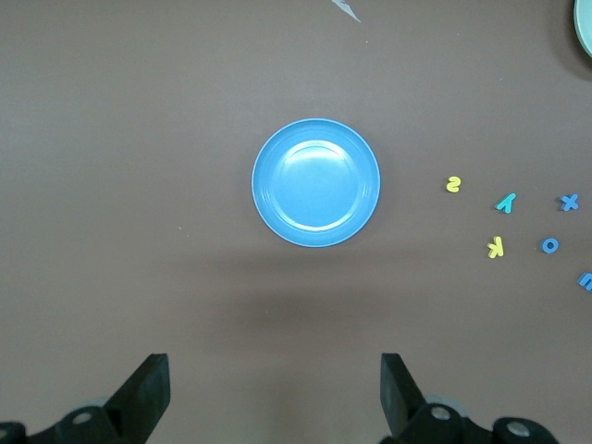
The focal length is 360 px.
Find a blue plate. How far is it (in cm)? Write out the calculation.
Location: (315, 170)
Edge pixels: (315, 118), (315, 246)
Apparent size = 246 − 118 = 128 px
Physical size ≈ 19.7 cm
Distance from the camera = focal length × physical size ÷ apparent size = 360 × 19.7 ÷ 128 = 55.4 cm
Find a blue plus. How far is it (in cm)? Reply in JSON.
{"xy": [570, 203], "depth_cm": 56.5}
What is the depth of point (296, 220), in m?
0.578
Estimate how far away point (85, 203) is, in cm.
58.9
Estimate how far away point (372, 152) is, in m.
0.541
